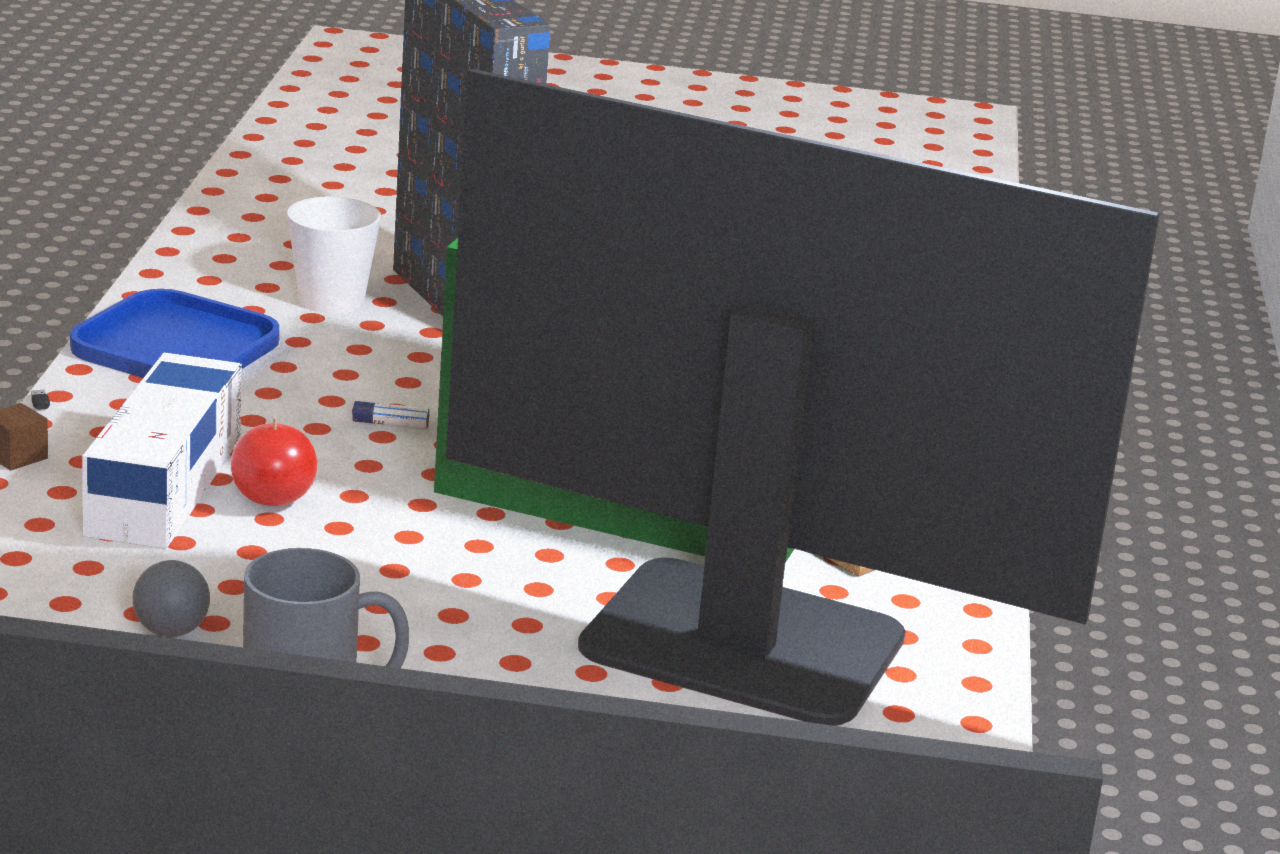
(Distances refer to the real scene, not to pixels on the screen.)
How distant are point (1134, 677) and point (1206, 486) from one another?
2.137 feet

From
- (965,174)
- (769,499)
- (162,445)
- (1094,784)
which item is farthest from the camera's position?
(162,445)

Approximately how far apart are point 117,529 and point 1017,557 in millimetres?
704

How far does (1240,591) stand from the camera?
3.99 meters

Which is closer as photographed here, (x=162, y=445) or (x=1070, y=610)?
(x=1070, y=610)

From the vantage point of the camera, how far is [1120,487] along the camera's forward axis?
4.27 meters

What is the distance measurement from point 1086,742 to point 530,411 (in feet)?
5.64

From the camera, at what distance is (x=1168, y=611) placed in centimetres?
391.4

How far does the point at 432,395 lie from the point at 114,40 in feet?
11.95

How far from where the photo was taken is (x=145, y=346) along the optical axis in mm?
2448

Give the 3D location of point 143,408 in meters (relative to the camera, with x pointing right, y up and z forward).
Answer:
(-0.400, 0.015, 2.178)

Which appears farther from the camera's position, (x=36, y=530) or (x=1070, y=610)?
(x=36, y=530)

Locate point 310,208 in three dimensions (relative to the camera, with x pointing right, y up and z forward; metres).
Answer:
(-0.314, 0.208, 2.572)

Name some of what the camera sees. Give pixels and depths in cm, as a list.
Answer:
- plug [40,399]: 232.2 cm
- cube [22,436]: 221.4 cm

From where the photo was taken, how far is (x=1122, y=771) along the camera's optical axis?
11.533 feet

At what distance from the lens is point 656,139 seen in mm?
1922

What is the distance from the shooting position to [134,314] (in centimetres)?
250.9

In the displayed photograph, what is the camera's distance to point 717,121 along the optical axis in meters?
1.90
